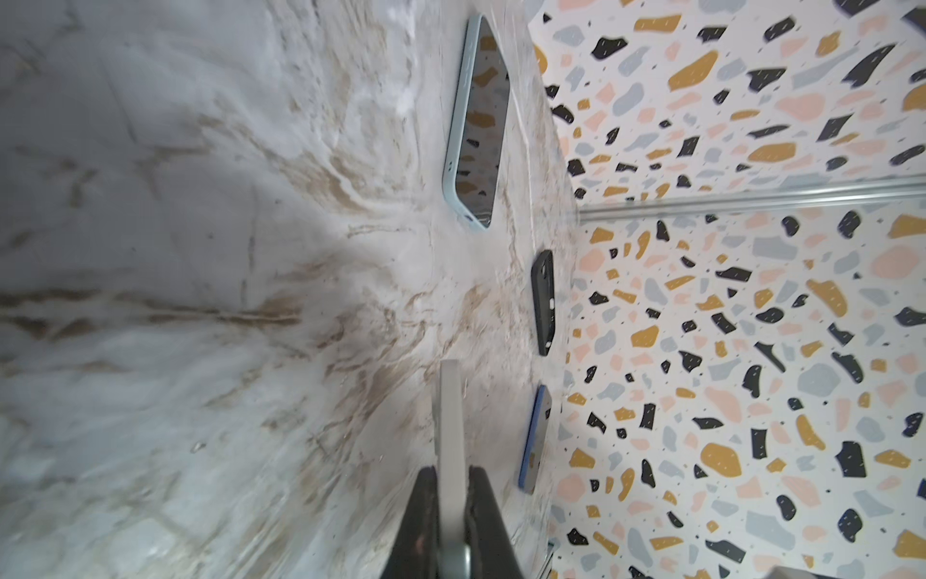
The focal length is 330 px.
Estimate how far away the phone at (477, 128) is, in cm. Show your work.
True span ≈ 15.5 cm
Edges: (465, 217), (491, 29)
Apparent span = √((491 - 465)² + (217 - 29)²) = 190 px
Depth = focal length × true span / apparent span = 330 × 15.5 / 190 = 26.9 cm
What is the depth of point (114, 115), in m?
0.091
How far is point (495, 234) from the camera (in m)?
0.331
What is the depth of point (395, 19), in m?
0.188
